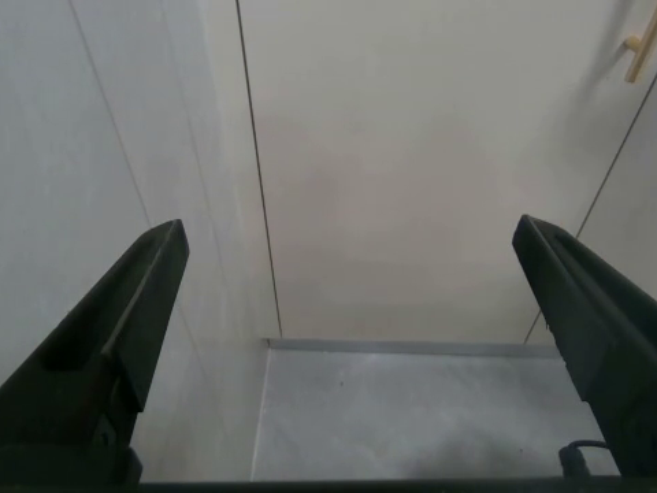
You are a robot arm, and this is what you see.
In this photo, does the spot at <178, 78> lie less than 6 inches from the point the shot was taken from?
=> no
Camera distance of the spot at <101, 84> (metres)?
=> 0.247 metres
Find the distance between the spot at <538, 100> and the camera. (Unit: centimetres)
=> 44.2 centimetres
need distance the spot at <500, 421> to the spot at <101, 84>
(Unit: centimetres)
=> 76.0 centimetres
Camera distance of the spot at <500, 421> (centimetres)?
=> 74.9 centimetres
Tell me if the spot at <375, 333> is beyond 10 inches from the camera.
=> yes
